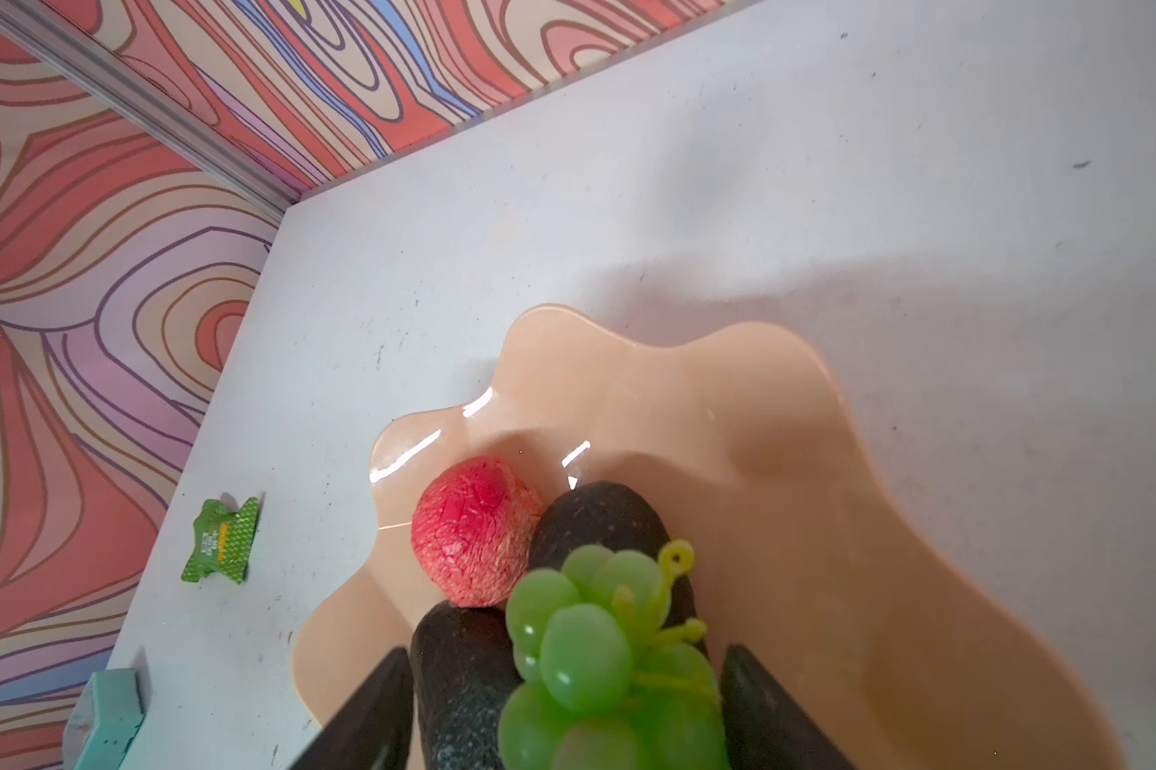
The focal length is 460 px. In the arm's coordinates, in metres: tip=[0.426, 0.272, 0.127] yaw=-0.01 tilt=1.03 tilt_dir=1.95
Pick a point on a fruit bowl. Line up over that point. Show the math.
Fruit bowl: at (957, 711)
Spot straight below the gripper: (556, 670)
Error right in the image ≈ 0.069 m
Error up in the image ≈ -0.010 m
Image right, in the arm's axes = (cos(yaw), sin(yaw)) = (cos(-0.01), sin(-0.01)) = (1.000, -0.010)
Image up, in the arm's axes = (-sin(yaw), cos(yaw)) = (0.010, 1.000)
Move = error right · image right + error up · image up = 0.069 · (1.000, -0.010) + (-0.010) · (0.010, 1.000) = (0.069, -0.011) m
Target = tip + move = (0.426, 0.272) + (0.069, -0.011) = (0.495, 0.261) m
Length of the move = √(0.069² + (-0.011)²) = 0.070 m
Lined up before moving (within 0.02 m)? 0.070 ≥ 0.02, so no
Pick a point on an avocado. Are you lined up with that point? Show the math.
Avocado: at (463, 671)
Spot straight below the gripper: (556, 670)
Error right in the image ≈ -0.080 m
Error up in the image ≈ -0.004 m
Image right, in the arm's axes = (cos(yaw), sin(yaw)) = (cos(-0.01), sin(-0.01)) = (1.000, -0.010)
Image up, in the arm's axes = (-sin(yaw), cos(yaw)) = (0.010, 1.000)
Move = error right · image right + error up · image up = -0.080 · (1.000, -0.010) + (-0.004) · (0.010, 1.000) = (-0.080, -0.003) m
Target = tip + move = (0.426, 0.272) + (-0.080, -0.003) = (0.346, 0.269) m
Length of the move = √((-0.080)² + (-0.003)²) = 0.080 m
Lined up (within 0.02 m)? 0.080 ≥ 0.02, so no
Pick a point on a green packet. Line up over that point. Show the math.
Green packet: at (222, 528)
Spot straight below the gripper: (556, 670)
Error right in the image ≈ -0.397 m
Error up in the image ≈ 0.091 m
Image right, in the arm's axes = (cos(yaw), sin(yaw)) = (cos(-0.01), sin(-0.01)) = (1.000, -0.010)
Image up, in the arm's axes = (-sin(yaw), cos(yaw)) = (0.010, 1.000)
Move = error right · image right + error up · image up = -0.397 · (1.000, -0.010) + 0.091 · (0.010, 1.000) = (-0.396, 0.095) m
Target = tip + move = (0.426, 0.272) + (-0.396, 0.095) = (0.030, 0.367) m
Length of the move = √((-0.396)² + 0.095²) = 0.407 m
Lined up before moving (within 0.02 m)? 0.407 ≥ 0.02, so no
